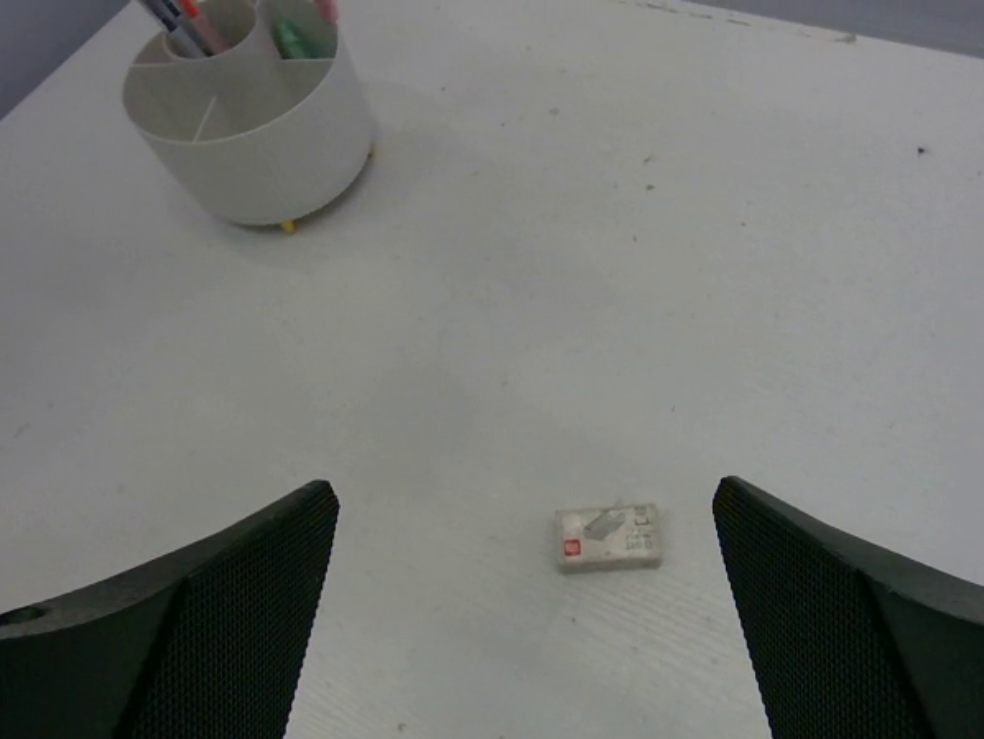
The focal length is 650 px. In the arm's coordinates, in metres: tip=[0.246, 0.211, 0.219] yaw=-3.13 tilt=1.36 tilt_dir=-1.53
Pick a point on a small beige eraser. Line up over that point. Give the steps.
Small beige eraser: at (608, 539)
Spot straight below the gripper: (579, 626)
Gap right in the image ≈ 0.017 m
Gap up in the image ≈ 0.041 m
Image right, in the arm's axes = (cos(yaw), sin(yaw)) = (cos(-3.13), sin(-3.13)) = (-1.000, -0.012)
Image up, in the arm's axes = (-sin(yaw), cos(yaw)) = (0.012, -1.000)
Move = gap right * image right + gap up * image up = 0.017 * (-1.000, -0.012) + 0.041 * (0.012, -1.000) = (-0.017, -0.041) m
New position = tip + move = (0.246, 0.211) + (-0.017, -0.041) = (0.229, 0.170) m
Distance to move = sqrt((-0.017)^2 + (-0.041)^2) = 0.044 m
Lined up before the move (within 0.02 m)? 0.044 >= 0.02, so no
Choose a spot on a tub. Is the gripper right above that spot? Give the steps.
Tub: at (250, 107)
Spot straight below the gripper: (579, 626)
Gap right in the image ≈ -0.196 m
Gap up in the image ≈ 0.311 m
Image right, in the arm's axes = (cos(yaw), sin(yaw)) = (cos(-3.13), sin(-3.13)) = (-1.000, -0.012)
Image up, in the arm's axes = (-sin(yaw), cos(yaw)) = (0.012, -1.000)
Move = gap right * image right + gap up * image up = -0.196 * (-1.000, -0.012) + 0.311 * (0.012, -1.000) = (0.200, -0.309) m
New position = tip + move = (0.246, 0.211) + (0.200, -0.309) = (0.446, -0.098) m
Distance to move = sqrt(0.200^2 + (-0.309)^2) = 0.368 m
Lined up (within 0.02 m)? 0.368 >= 0.02, so no
